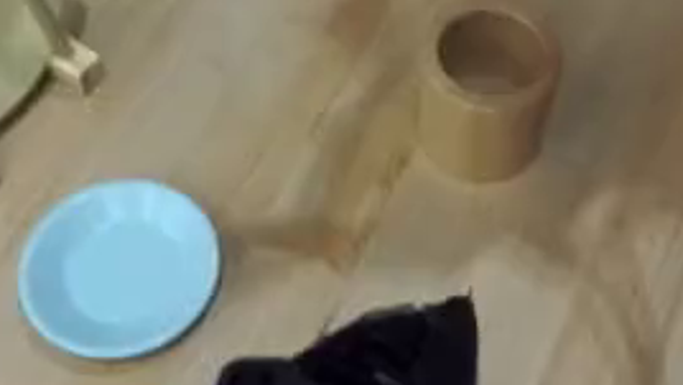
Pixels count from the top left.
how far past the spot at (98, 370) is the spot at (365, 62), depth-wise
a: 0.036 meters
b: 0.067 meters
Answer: b
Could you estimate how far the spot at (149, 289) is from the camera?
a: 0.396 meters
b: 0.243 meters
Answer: a
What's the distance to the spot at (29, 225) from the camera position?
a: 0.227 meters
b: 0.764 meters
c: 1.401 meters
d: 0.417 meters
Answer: d
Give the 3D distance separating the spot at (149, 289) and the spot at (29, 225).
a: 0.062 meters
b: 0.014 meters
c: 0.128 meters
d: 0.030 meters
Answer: a
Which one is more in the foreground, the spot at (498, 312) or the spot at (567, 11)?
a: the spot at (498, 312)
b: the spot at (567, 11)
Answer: a
